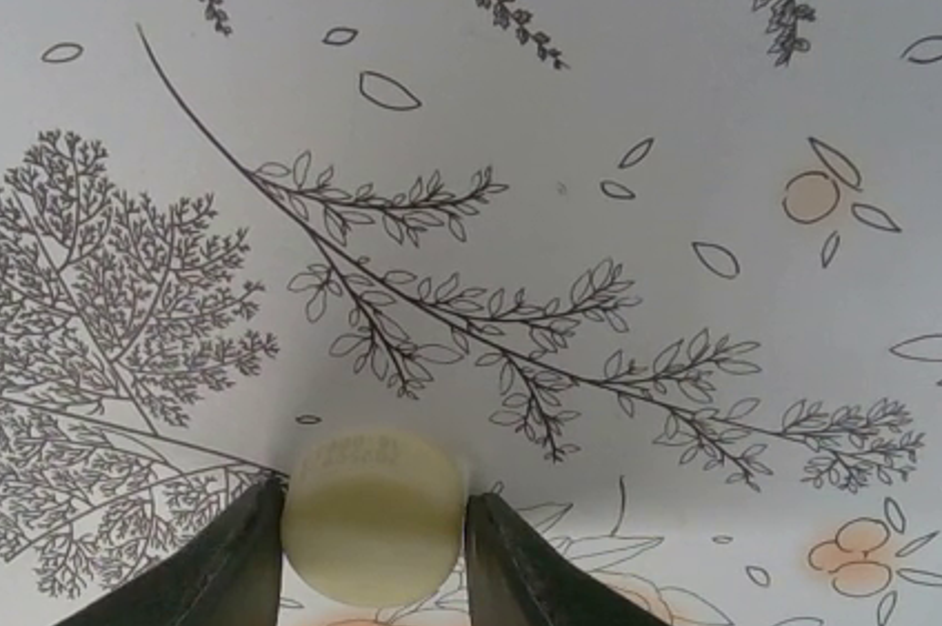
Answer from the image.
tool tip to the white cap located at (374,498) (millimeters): 11
